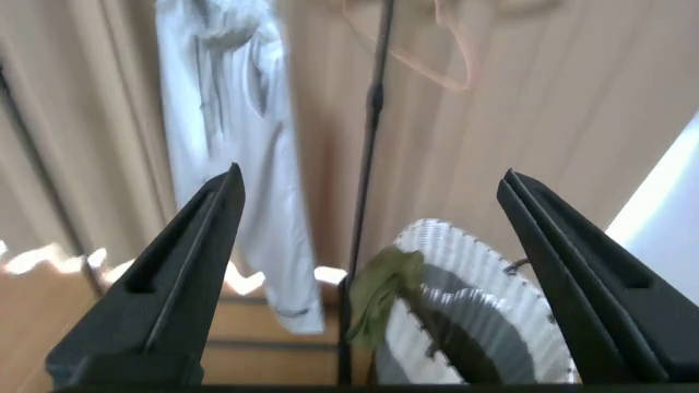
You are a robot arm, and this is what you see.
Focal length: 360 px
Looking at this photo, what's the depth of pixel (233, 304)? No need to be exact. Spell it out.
one hundred nine centimetres

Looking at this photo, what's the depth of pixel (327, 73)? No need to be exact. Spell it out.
seventy-nine centimetres

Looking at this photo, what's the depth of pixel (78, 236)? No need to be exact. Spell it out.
one hundred five centimetres

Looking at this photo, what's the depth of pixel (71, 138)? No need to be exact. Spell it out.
eighty centimetres

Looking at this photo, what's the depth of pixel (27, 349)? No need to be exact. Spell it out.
ninety-three centimetres

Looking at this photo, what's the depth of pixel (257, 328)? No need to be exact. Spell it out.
one hundred four centimetres

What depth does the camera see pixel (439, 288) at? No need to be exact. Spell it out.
ninety-six centimetres

